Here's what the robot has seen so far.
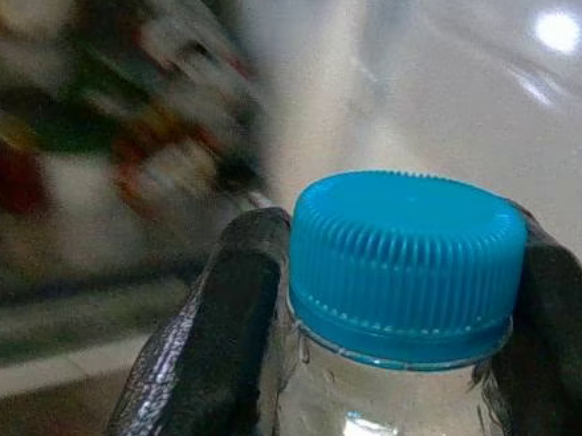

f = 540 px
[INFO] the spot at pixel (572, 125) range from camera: 25.5 centimeters
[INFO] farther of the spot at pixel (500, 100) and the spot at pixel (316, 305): The spot at pixel (500, 100)
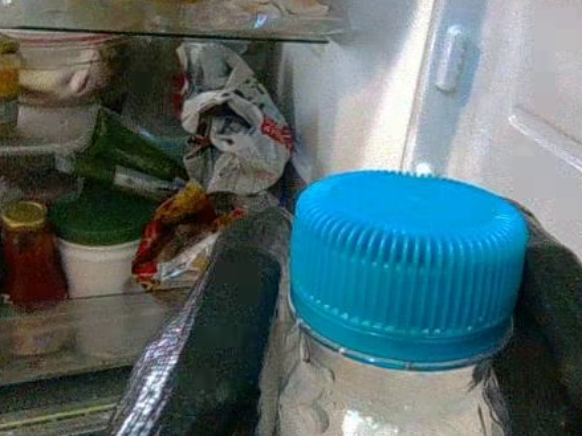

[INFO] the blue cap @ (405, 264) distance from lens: 5.9 centimeters
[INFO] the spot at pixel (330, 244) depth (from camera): 6.3 centimeters
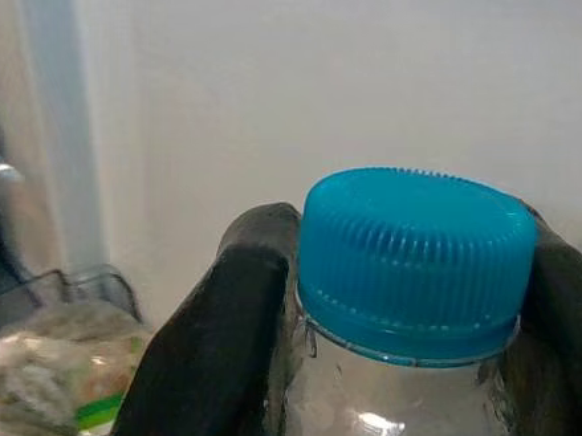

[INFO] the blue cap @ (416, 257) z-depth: 6.0 centimeters
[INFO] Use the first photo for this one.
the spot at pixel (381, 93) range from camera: 41.1 centimeters
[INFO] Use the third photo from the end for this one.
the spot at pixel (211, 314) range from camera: 6.6 centimeters
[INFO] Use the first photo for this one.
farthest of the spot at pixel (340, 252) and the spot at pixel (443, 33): The spot at pixel (443, 33)
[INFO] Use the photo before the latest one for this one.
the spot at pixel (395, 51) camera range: 35.7 centimeters
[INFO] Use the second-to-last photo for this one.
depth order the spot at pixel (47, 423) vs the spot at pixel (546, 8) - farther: The spot at pixel (47, 423)
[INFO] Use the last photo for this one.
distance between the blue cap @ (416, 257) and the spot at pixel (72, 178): 26.7 centimeters
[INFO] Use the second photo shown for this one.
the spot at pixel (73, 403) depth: 57.2 centimeters
